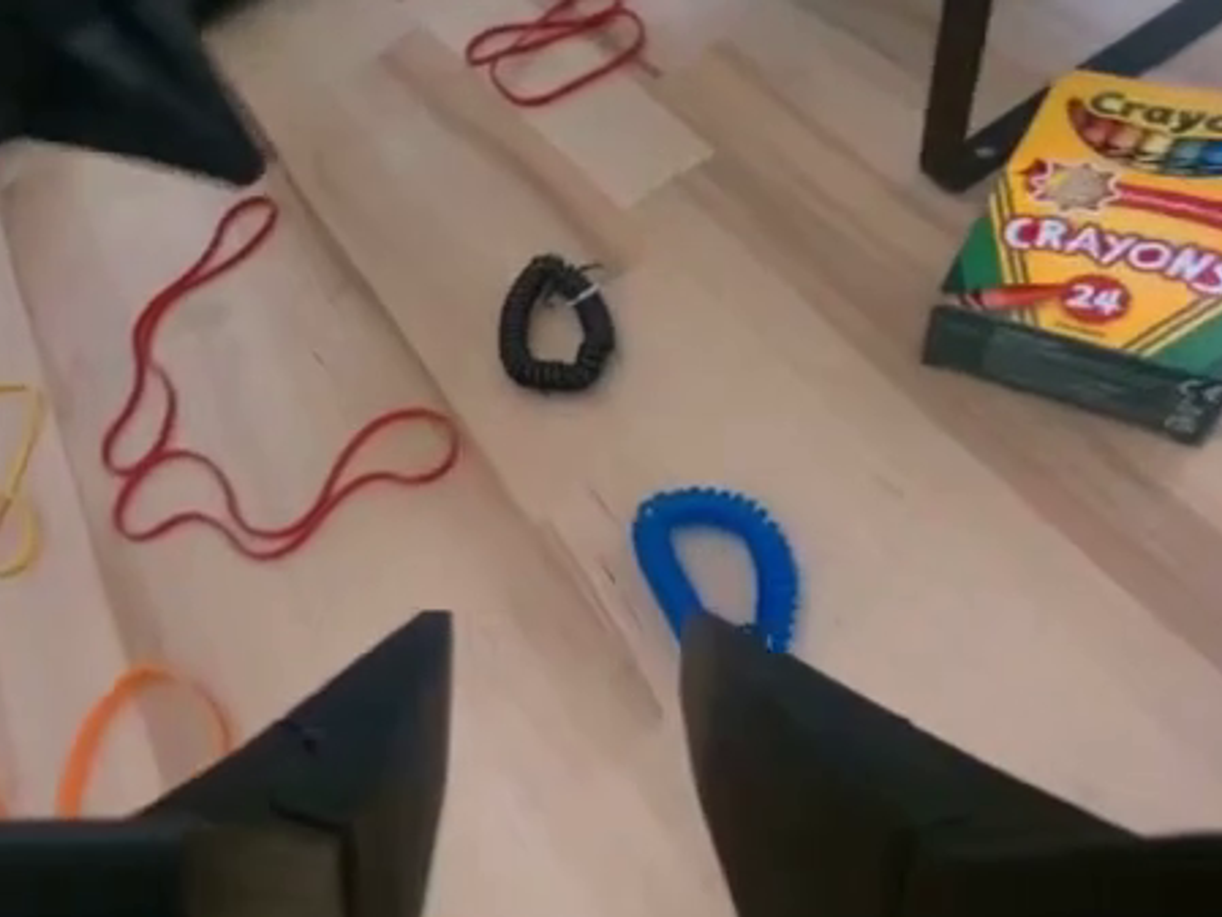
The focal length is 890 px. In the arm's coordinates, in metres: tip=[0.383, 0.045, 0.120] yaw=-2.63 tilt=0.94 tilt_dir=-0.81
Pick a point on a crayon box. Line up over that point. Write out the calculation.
Crayon box: pixel (1130, 246)
Going straight down, the gripper lands at: (713, 829)
Offset right in the image ≈ 0.127 m
Offset up in the image ≈ 0.133 m
Image right, in the arm's axes = (cos(yaw), sin(yaw)) = (cos(-2.63), sin(-2.63)) = (-0.872, -0.490)
Image up, in the arm's axes = (-sin(yaw), cos(yaw)) = (0.490, -0.872)
Move = offset right × image right + offset up × image up = 0.127 × (-0.872, -0.490) + 0.133 × (0.490, -0.872) = (-0.046, -0.178) m
Goal = tip + move = (0.383, 0.045) + (-0.046, -0.178) = (0.337, -0.133) m
Distance to move = √((-0.046)² + (-0.178)²) = 0.184 m
Lined up already (within 0.02 m)? 0.184 ≥ 0.02, so no
